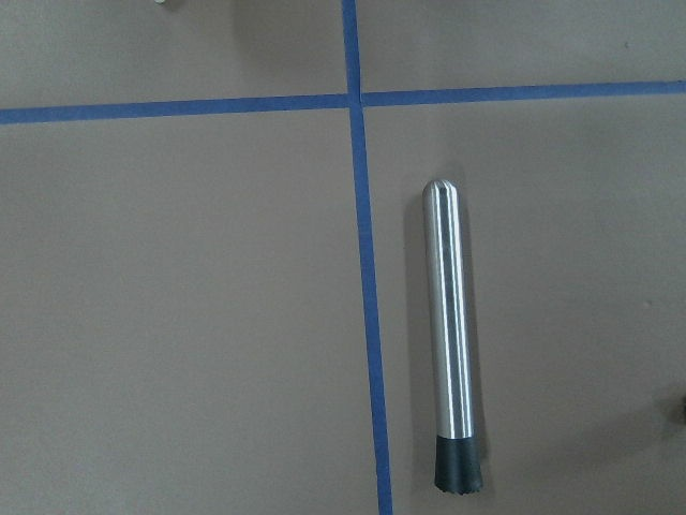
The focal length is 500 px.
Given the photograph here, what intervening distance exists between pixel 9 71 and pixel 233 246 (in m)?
0.187

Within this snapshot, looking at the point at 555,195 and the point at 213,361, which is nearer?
the point at 213,361

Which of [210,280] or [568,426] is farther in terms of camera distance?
[568,426]

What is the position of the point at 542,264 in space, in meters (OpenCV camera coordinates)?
(0.145, 0.003, 0.362)

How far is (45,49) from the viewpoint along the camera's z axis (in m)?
0.331

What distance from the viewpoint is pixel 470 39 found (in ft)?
1.175

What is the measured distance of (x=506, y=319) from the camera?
359 mm

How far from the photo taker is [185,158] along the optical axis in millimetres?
339

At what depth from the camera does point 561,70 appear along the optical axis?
1.195ft

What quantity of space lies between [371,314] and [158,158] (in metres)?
0.181

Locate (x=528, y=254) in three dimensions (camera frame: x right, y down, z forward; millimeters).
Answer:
(134, -4, 361)

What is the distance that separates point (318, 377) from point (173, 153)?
182 mm

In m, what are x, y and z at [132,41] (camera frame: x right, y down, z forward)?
(-0.143, -0.148, 0.336)

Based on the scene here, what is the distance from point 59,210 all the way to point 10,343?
0.093m

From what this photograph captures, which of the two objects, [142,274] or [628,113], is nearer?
[142,274]

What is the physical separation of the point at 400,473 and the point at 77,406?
0.224m

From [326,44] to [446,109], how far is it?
9.6 centimetres

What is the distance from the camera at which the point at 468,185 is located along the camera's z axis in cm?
35.7

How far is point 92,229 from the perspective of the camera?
13.10 inches

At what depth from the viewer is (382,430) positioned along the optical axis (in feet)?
1.147

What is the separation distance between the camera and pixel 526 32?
0.362m
